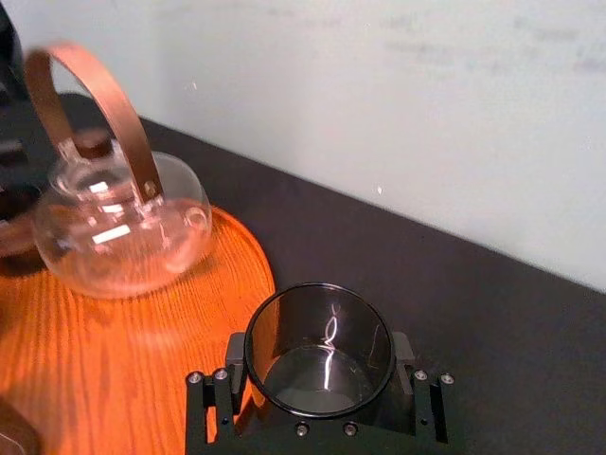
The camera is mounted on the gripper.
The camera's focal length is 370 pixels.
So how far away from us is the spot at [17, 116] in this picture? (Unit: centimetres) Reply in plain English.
In this image, the depth of the spot at [17, 116] is roughly 66.5 centimetres.
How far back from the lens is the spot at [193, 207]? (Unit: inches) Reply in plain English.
In camera coordinates, the spot at [193, 207] has a depth of 11.9 inches.
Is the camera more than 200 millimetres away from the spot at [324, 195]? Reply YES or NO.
YES
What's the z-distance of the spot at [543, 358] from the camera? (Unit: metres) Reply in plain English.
The range from the camera to the spot at [543, 358] is 0.258 metres.
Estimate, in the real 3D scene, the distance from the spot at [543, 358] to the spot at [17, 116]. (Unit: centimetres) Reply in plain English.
The spot at [543, 358] and the spot at [17, 116] sit about 85.0 centimetres from each other.
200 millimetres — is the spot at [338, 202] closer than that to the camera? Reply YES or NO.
NO
